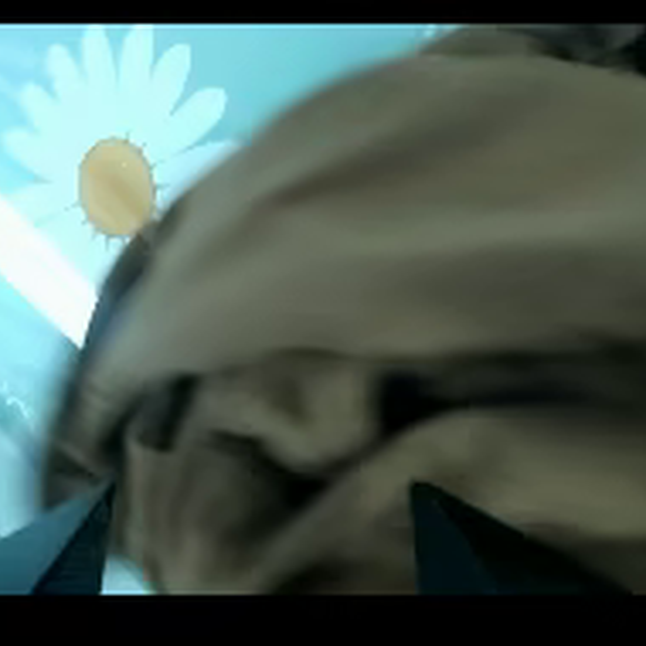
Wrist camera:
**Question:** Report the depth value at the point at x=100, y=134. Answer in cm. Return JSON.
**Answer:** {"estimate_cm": 31.8}

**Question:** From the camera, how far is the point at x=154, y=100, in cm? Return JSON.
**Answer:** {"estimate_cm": 30.4}

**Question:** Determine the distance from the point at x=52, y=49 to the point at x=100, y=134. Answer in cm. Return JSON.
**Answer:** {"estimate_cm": 4.2}

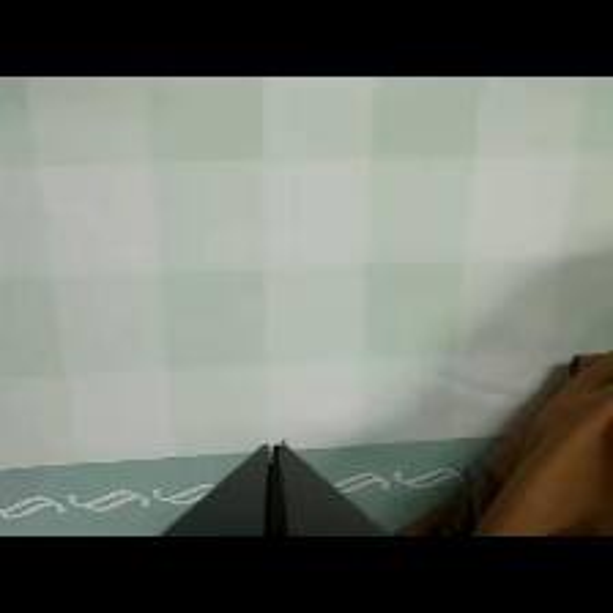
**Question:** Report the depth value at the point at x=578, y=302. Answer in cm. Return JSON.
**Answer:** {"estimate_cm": 27.4}

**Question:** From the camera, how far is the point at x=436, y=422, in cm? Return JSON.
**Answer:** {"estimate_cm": 28.3}

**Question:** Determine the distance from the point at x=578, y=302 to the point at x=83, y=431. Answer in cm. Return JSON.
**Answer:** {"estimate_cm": 22.0}

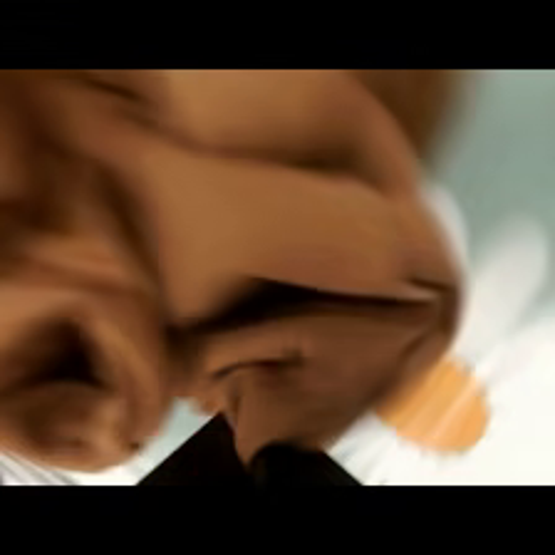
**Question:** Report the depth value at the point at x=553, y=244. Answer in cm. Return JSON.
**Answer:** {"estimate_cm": 13.7}

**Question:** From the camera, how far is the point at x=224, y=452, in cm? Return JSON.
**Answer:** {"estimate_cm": 15.2}

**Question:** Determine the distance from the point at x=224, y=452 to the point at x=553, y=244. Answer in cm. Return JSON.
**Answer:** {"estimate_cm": 9.7}

